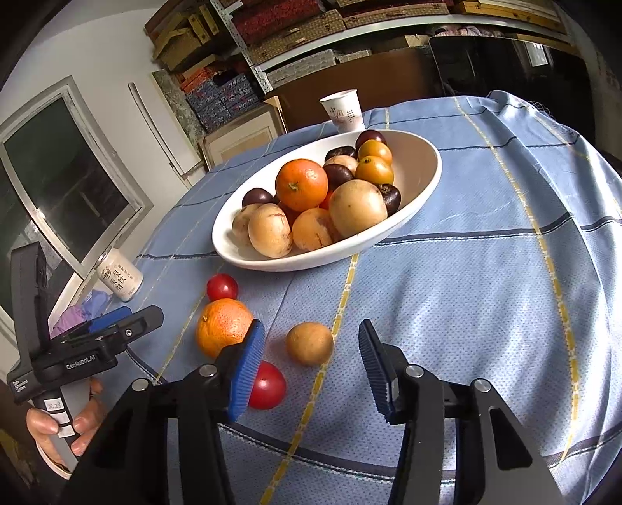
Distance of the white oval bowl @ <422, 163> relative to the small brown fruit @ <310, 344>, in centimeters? ~20.2 centimeters.
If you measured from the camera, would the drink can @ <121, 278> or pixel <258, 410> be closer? Pixel <258, 410>.
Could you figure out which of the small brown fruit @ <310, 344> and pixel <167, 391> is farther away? The small brown fruit @ <310, 344>.
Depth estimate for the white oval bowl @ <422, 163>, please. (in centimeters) ~21.0 centimeters.
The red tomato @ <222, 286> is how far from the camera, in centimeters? ~19.8 centimeters.
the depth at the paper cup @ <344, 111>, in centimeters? ~36.8 centimeters.
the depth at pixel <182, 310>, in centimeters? ~24.2 centimeters.
